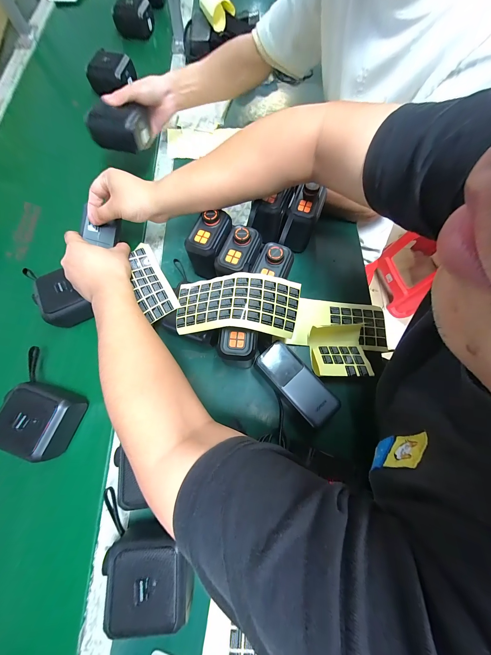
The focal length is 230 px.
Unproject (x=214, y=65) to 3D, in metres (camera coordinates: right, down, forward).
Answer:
(-0.065, -0.546, 0.477)

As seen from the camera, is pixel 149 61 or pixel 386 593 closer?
pixel 386 593

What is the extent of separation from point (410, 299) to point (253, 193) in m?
1.111

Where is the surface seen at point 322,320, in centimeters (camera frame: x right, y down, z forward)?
(13.6, -1.3, 40.4)

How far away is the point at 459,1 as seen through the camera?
0.280 meters

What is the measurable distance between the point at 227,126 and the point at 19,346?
40.16 inches

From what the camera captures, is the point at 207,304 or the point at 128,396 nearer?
the point at 128,396

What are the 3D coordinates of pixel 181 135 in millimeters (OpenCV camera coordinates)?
(-158, -475, 564)

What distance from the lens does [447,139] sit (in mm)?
188

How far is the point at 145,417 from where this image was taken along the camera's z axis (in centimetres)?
19.4

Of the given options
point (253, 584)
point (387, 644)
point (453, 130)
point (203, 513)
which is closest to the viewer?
point (387, 644)

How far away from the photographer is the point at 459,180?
0.186 metres

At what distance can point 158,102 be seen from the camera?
1.438 ft

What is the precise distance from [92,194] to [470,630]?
51.8cm

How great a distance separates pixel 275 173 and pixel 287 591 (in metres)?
0.393

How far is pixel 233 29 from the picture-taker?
2.038 feet

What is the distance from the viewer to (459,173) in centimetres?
18.5

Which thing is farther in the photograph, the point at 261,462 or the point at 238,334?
the point at 238,334

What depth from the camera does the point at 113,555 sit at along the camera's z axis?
0.884ft

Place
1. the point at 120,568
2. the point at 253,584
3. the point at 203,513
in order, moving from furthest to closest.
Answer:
the point at 120,568 > the point at 203,513 > the point at 253,584

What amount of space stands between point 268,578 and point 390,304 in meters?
1.356

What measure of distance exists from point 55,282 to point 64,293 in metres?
0.025

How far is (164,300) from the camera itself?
354 mm
